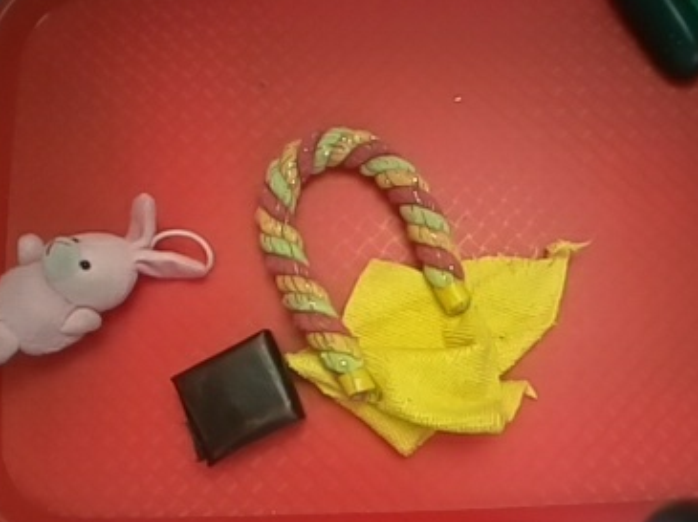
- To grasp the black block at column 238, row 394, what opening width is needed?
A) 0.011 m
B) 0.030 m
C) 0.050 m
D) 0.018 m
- C
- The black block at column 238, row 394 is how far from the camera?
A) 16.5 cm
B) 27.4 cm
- B
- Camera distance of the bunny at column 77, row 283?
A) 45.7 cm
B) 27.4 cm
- B
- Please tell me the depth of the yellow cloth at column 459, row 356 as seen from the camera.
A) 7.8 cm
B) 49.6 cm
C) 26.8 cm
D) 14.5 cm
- C
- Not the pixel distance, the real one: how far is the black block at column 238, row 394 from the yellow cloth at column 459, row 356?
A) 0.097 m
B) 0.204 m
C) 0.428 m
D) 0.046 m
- A
